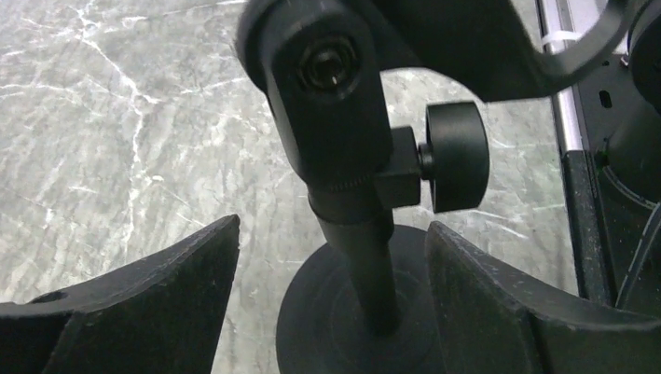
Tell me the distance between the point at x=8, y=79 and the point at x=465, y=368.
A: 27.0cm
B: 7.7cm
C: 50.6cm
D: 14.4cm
C
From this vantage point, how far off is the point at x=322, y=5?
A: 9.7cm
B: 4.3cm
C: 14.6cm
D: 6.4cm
D
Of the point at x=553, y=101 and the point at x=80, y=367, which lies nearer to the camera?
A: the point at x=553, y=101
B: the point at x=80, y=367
B
